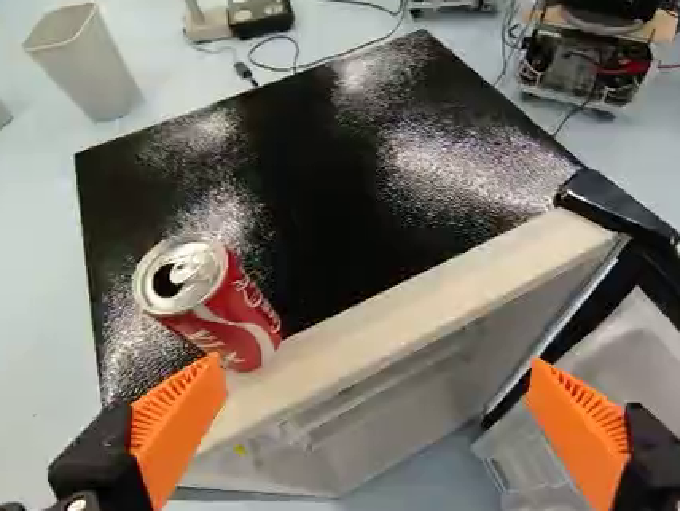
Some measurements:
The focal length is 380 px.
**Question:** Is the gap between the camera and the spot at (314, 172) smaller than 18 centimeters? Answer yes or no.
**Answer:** no

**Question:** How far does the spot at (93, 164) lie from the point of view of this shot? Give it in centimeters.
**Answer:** 48.4 centimeters

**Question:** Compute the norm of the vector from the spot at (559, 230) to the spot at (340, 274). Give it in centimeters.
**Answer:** 19.6 centimeters

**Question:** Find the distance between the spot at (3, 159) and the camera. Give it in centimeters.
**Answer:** 195.3 centimeters

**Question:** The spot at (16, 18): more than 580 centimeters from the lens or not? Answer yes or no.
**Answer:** no

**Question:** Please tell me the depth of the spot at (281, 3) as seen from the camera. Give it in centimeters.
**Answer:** 224.9 centimeters

